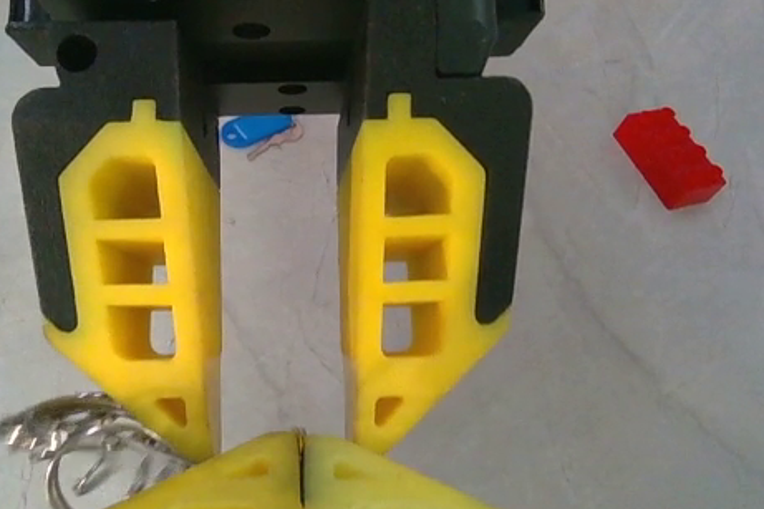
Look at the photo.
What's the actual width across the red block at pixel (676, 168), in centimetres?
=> The red block at pixel (676, 168): about 3.6 cm.
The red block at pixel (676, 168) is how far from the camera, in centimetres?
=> I'd estimate 38.8 cm.
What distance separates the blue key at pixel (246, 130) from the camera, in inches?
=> 15.4 in or so.
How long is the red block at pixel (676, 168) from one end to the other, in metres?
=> Somewhere around 0.069 m.
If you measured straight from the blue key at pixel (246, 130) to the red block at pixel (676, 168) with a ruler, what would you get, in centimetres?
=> 26.0 cm
